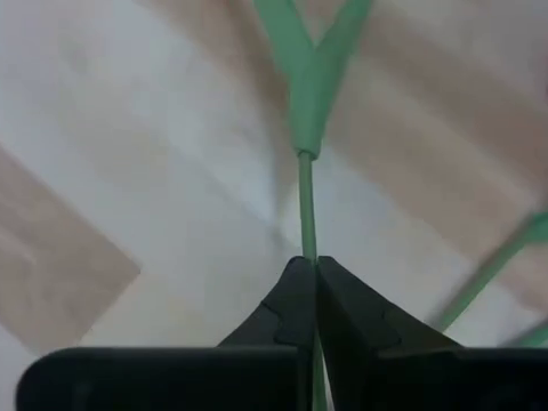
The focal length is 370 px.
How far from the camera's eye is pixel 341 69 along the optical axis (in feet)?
0.554

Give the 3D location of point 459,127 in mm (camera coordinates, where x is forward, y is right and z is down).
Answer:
(170, 86, -36)

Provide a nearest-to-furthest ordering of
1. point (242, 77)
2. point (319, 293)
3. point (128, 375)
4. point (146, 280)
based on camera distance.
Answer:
point (128, 375)
point (319, 293)
point (146, 280)
point (242, 77)

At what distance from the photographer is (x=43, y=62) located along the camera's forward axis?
0.521 feet

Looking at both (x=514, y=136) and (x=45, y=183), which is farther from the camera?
(x=514, y=136)

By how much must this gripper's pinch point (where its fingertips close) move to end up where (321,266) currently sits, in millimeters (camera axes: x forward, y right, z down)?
(-12, 0, -3)

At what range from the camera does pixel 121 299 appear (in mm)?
139

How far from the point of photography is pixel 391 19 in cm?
18.1

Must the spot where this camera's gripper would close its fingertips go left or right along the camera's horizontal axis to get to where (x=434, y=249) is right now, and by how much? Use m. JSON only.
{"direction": "right", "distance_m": 0.056}

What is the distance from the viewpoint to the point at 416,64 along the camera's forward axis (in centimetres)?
17.6

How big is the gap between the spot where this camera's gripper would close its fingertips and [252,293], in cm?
4.3

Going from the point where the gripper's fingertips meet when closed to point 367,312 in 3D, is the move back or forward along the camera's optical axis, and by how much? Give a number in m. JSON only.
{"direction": "back", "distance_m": 0.038}

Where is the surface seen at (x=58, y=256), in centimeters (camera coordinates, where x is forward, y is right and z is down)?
(14.1, -8.2, 1.9)

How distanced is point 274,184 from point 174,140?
0.151ft

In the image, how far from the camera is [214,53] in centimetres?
16.7

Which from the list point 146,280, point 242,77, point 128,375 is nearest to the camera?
point 128,375

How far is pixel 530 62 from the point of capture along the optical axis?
0.183 m

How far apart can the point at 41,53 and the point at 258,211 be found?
116 millimetres

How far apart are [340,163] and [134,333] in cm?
10.7

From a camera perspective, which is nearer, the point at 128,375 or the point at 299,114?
the point at 128,375

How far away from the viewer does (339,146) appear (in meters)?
0.162

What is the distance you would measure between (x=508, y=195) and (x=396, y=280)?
67mm

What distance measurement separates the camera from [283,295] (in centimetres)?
7.9

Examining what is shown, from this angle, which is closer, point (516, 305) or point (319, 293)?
point (319, 293)

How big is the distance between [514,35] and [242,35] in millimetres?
138

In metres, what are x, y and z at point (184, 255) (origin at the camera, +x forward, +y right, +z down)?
(0.145, -0.035, 0.019)

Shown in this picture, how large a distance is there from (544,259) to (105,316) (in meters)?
0.182
